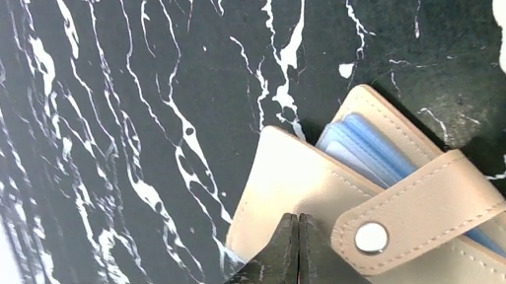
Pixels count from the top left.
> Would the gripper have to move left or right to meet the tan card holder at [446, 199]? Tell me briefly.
For alignment with the tan card holder at [446, 199], the direction of travel is right.
